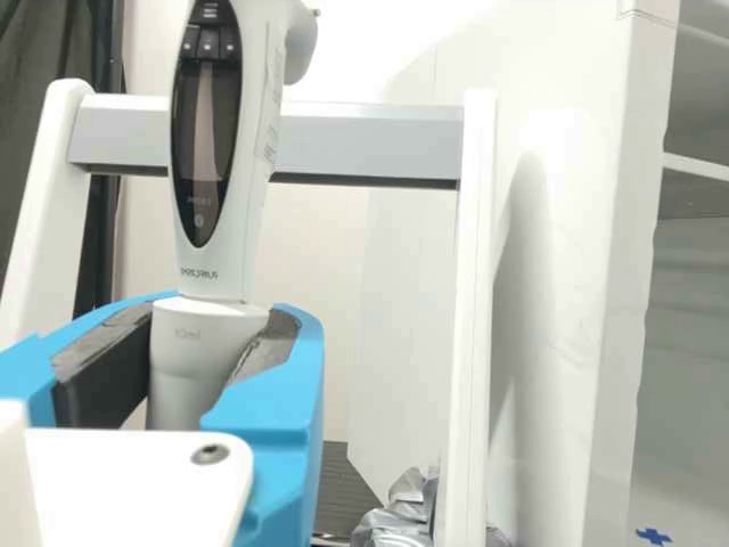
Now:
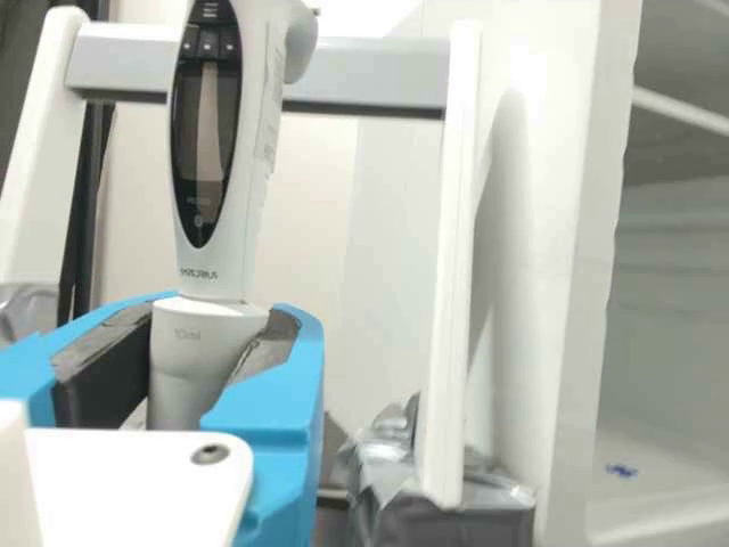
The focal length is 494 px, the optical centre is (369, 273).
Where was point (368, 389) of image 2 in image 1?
[384, 442]
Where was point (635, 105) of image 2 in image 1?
[665, 168]
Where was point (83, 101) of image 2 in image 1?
[87, 175]
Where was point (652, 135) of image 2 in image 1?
[683, 188]
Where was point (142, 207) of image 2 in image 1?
[160, 230]
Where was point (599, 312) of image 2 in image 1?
[629, 401]
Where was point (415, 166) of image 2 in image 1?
[429, 217]
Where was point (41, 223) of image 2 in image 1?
[45, 305]
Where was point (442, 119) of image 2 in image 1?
[457, 187]
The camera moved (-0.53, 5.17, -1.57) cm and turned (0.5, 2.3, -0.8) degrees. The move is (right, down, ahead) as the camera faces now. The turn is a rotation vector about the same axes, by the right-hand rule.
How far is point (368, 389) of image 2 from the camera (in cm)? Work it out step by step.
In image 1: (384, 442)
Lens distortion: small
Without the rotation = (384, 442) rotated by (-0.5, -2.3, 0.8) degrees = (362, 447)
Shift in y = 447 − 389 = 58 px
Pixels from centre = 447 − 273 = 174 px
Depth = (focal length × move down − pixels from centre × move ahead) ÷ shift = (494 × 5.17 − 174 × (-1.57)) ÷ 58 = (2553.98 − (-273.18)) ÷ 58 = 2827.16 ÷ 58 = 48.7 cm
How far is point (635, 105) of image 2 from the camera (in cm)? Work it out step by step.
In image 1: (665, 168)
Lens distortion: small
Without the rotation = (665, 168) rotated by (-0.5, -2.3, 0.8) degrees = (640, 179)
Shift in y = 179 − 105 = 74 px
Pixels from centre = 179 − 273 = -94 px
Depth = (focal length × move down − pixels from centre × move ahead) ÷ shift = (494 × 5.17 − (-94) × (-1.57)) ÷ 74 = (2553.98 − 147.58) ÷ 74 = 2406.4 ÷ 74 = 32.5 cm
